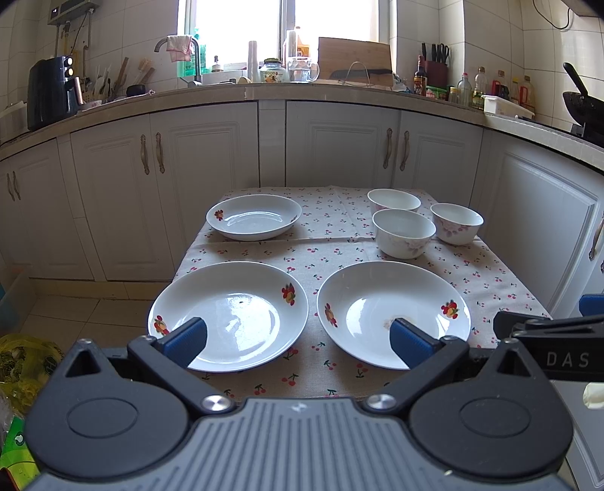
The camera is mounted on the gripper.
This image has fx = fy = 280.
closer to camera (the cherry-print tablecloth seen at (332, 260) vs the back bowl seen at (393, 199)) ... The cherry-print tablecloth
the worktop seen at (245, 92) depth (from camera) ... 29 inches
pixel (446, 164) distance from lens ... 36 inches
pixel (219, 275) depth estimate ... 14 inches
depth to pixel (389, 295) ... 14 inches
pixel (159, 38)/pixel (299, 312) farther from lens ... Pixel (159, 38)
pixel (250, 327) distance from lens ... 12 inches
camera range to pixel (254, 279) ... 14 inches
